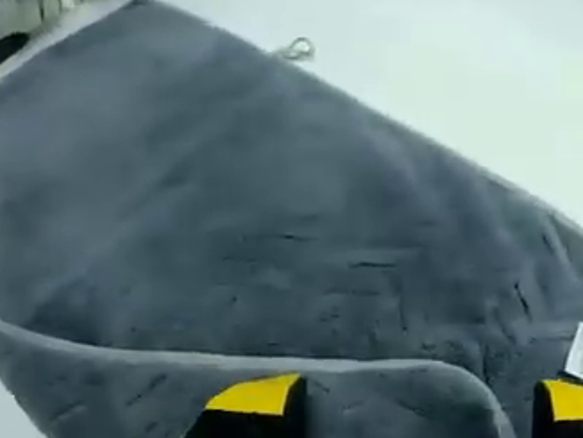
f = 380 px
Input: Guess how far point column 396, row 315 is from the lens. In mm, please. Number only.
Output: 163
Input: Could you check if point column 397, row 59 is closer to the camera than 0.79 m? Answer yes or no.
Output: Yes.
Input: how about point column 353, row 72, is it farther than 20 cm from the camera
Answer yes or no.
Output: Yes.
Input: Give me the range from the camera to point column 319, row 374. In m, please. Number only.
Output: 0.151
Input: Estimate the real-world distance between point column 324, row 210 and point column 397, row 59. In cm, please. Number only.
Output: 19.8
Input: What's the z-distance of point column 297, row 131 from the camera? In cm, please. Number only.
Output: 25.3
